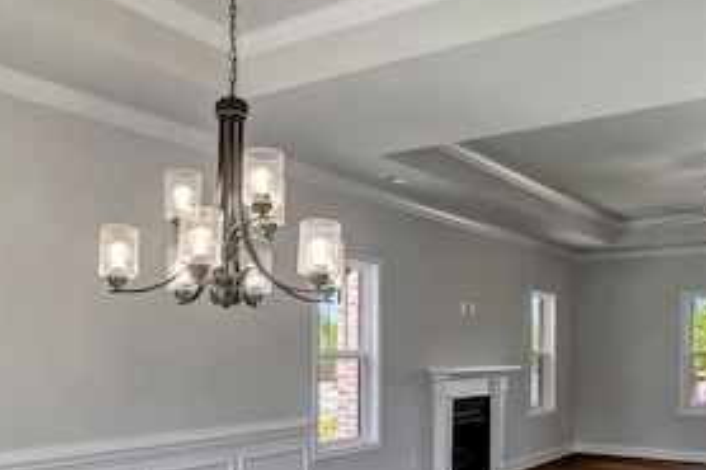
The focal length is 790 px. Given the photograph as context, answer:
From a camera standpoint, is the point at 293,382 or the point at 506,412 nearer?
the point at 293,382

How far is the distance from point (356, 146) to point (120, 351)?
1947 millimetres

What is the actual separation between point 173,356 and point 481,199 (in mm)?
3380

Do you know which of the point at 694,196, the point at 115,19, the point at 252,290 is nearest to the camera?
the point at 252,290

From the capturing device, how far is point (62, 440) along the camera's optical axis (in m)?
3.75

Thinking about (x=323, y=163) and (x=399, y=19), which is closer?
(x=399, y=19)

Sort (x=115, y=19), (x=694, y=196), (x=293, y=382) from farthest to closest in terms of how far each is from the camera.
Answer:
(x=694, y=196) → (x=293, y=382) → (x=115, y=19)

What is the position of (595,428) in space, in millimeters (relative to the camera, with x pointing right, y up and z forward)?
(3082, -2524, 10424)

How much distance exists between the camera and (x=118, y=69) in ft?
11.9

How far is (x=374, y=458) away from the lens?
622 centimetres

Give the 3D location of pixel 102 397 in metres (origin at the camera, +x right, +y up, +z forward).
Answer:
(-1.32, -0.86, 3.98)

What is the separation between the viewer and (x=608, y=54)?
12.0 ft

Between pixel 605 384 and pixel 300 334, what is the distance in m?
6.14

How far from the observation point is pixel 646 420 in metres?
10.1

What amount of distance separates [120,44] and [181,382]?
6.46 feet

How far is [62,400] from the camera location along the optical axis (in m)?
3.77

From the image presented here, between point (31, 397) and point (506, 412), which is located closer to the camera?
point (31, 397)

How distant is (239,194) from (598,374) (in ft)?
28.8

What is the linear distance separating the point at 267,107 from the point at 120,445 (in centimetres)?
195

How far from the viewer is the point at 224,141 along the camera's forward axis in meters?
2.66

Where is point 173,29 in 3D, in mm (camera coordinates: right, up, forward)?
(-842, 937, 3736)

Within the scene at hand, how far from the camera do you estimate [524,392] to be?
9.06 metres

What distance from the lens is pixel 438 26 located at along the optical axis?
3562mm
